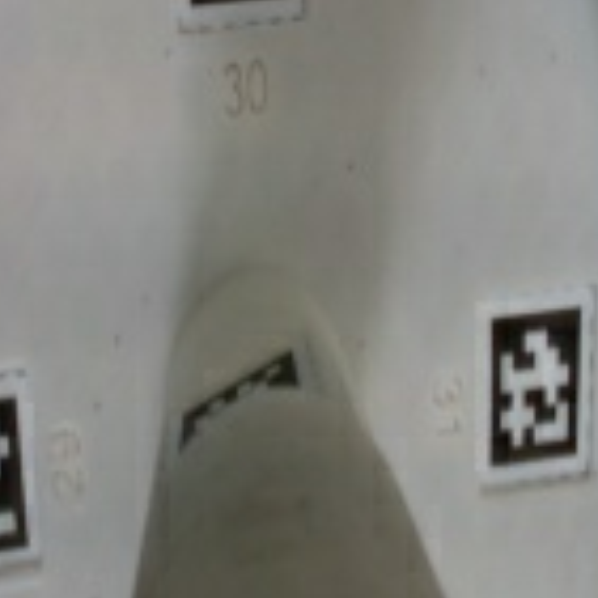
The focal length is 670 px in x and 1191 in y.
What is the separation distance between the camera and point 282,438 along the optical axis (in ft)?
0.278

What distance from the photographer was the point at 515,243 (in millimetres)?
151

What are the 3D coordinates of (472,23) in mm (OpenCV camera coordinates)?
(36, -32, 143)

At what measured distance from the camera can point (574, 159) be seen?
0.150 m

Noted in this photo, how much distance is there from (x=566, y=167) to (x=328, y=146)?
2.02 inches

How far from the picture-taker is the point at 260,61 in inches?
5.47

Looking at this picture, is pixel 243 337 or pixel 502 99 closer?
pixel 243 337

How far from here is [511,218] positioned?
0.150 m

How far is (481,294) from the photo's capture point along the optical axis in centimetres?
15.1

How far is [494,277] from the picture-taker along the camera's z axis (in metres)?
0.151

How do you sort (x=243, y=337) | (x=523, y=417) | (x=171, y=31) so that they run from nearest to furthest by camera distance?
(x=243, y=337), (x=171, y=31), (x=523, y=417)

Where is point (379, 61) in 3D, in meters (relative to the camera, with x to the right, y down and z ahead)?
(0.017, -0.028, 0.142)

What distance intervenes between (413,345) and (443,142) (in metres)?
0.026

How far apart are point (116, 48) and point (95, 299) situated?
0.030m

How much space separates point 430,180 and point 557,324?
0.035m

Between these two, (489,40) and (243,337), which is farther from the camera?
(489,40)

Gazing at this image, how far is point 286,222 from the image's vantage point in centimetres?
14.4

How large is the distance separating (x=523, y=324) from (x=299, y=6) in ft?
0.209

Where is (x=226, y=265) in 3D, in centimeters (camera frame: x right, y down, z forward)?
(-1.5, -0.4, 14.3)

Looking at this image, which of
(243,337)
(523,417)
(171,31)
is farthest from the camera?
(523,417)

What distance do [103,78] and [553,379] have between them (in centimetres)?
10.5

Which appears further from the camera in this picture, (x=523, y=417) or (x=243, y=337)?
(x=523, y=417)

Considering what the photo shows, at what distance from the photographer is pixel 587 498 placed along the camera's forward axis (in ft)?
0.528
